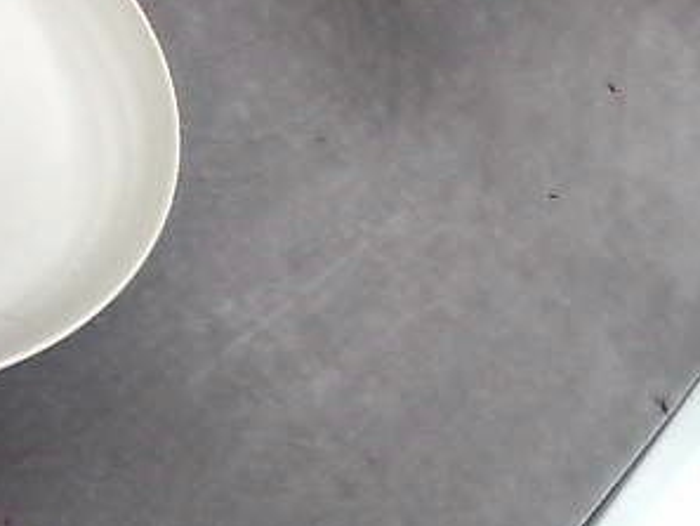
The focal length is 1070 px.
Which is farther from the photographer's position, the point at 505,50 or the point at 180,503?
the point at 505,50

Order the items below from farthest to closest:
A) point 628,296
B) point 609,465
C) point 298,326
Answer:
point 628,296 > point 609,465 > point 298,326

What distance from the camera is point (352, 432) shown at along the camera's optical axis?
0.39 metres

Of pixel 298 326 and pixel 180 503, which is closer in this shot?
pixel 180 503

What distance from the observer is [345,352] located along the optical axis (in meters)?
0.40

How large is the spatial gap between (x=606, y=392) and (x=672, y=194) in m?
0.12

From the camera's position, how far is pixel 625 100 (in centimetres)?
52.9

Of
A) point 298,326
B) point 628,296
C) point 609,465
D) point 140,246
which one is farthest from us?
point 628,296

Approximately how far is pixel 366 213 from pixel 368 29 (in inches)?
3.40

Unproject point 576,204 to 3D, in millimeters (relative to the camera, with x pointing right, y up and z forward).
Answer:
(103, 27, 487)

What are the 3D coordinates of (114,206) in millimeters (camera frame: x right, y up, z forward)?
(-75, 18, 349)

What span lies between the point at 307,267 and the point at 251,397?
5.8 centimetres

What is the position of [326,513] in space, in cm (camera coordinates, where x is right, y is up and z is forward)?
(-0.8, -8.8, 37.3)

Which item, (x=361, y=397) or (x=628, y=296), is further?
(x=628, y=296)

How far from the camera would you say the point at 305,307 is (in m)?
0.40

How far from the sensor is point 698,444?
0.47 meters

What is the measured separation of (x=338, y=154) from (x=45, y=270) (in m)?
0.14

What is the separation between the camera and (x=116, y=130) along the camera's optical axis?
0.36 metres

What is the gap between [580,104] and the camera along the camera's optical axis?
1.682ft

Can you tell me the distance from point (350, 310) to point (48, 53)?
0.14 m

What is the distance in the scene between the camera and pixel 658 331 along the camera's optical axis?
1.576 ft

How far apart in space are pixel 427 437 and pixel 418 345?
0.122ft

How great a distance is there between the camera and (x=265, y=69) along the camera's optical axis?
0.43 metres
